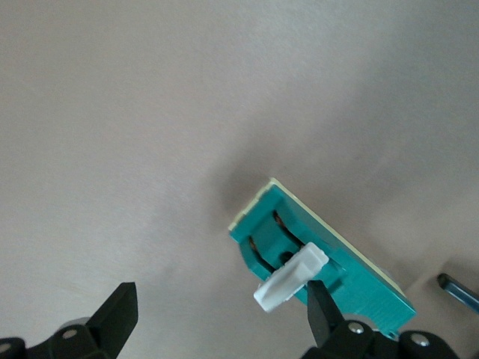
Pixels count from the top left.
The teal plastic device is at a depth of 164 mm.
